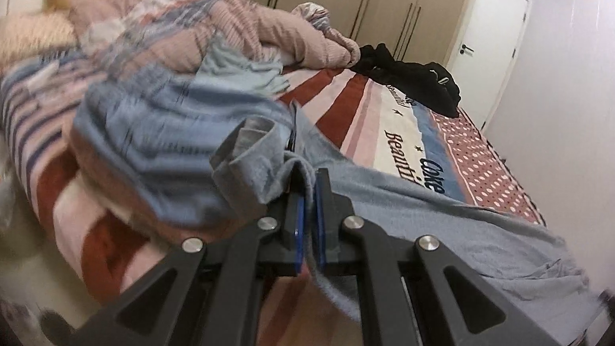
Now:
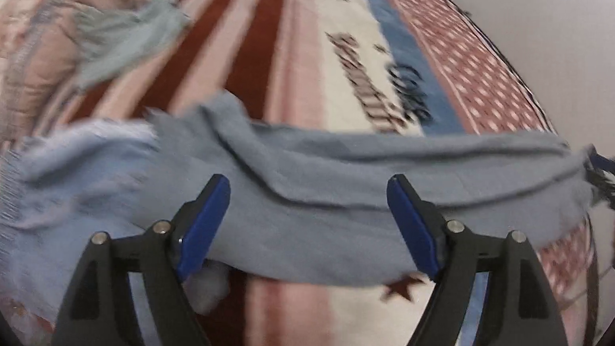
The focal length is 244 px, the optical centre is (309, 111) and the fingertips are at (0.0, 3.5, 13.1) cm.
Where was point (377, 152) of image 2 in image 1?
[404, 189]
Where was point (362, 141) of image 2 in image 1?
[396, 180]
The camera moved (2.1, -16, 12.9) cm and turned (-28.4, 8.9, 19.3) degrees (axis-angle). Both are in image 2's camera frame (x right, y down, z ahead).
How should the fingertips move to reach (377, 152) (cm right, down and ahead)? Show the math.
Same point in image 1: (404, 189)
Lens distortion: small
With the camera's turn undone = (404, 189) rotated by (28.4, -8.9, -19.3) degrees = (361, 38)
Shift in y = 38 - 152 = -114 px
Pixels from centre = 38 - 111 = -73 px
Depth = (focal length · move down - pixels from centre · move ahead) / shift = (244 · (-16) - (-73) · 12.9) / (-114) = (-3904 - (-941.7)) / (-114) = -2962.3 / (-114) = 26.0 cm
Right of the camera ≈ 7.6 cm
Down from the camera ≈ 4.5 cm
From the fingertips = (right, down, depth) - fingertips = (7.6, 4.5, 26.0) - (0.0, 3.5, 13.1) = (7.6, 1.0, 12.9) cm
Would closing now pinch that exact spot? no
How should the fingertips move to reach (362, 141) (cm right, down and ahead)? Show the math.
Same point in image 1: (396, 180)
Lens distortion: small
With the camera's turn undone = (396, 180) rotated by (28.4, -8.9, -19.3) degrees = (353, 33)
Shift in y = 33 - 141 = -108 px
Pixels from centre = 33 - 111 = -78 px
Depth = (focal length · move down - pixels from centre · move ahead) / shift = (244 · (-16) - (-78) · 12.9) / (-108) = (-3904 - (-1006.2)) / (-108) = -2897.8 / (-108) = 26.8 cm
Right of the camera = (x - centre x) · depth / focal length = (362 - 309) · 26.8 / 244 = 5.8 cm
Down from the camera = (y - centre y) · depth / focal length = (141 - 111) · 26.8 / 244 = 3.3 cm
From the fingertips = (right, down, depth) - fingertips = (5.8, 3.3, 26.8) - (0.0, 3.5, 13.1) = (5.8, -0.2, 13.7) cm
Would closing now pinch that exact spot? no
